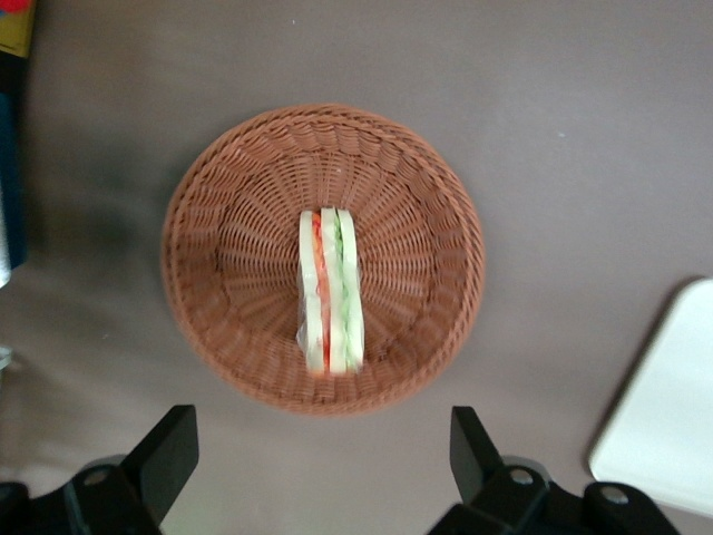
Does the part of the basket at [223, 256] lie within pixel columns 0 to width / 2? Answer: Yes
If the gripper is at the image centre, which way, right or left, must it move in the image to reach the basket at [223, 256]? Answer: Left
